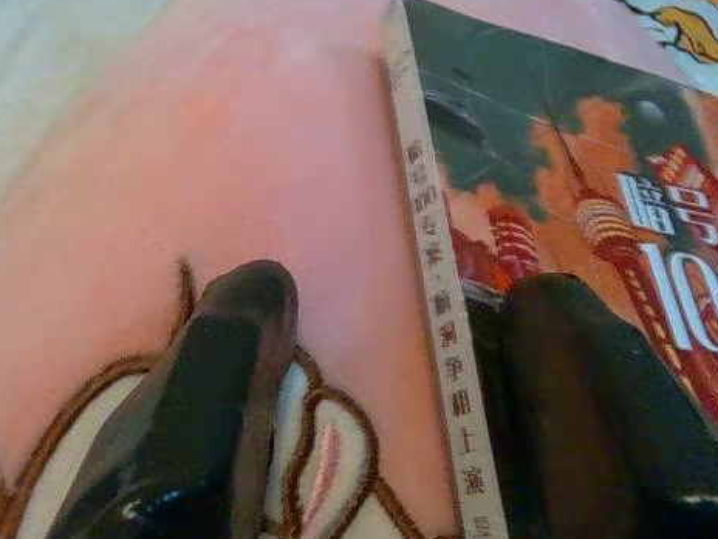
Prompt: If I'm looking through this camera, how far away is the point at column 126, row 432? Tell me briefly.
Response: The camera is 64 mm from the point at column 126, row 432.

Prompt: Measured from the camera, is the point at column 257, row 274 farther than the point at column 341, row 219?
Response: No.

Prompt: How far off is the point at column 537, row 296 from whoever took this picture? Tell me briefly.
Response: That's 94 mm.

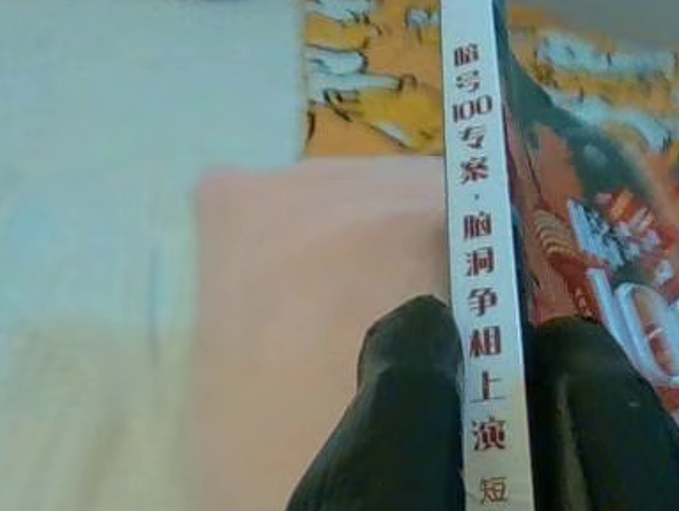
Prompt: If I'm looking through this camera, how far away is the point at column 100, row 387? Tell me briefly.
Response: The camera is 343 mm from the point at column 100, row 387.

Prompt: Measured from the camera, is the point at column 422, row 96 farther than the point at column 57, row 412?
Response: Yes.

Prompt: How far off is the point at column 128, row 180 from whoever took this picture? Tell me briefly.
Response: That's 513 mm.

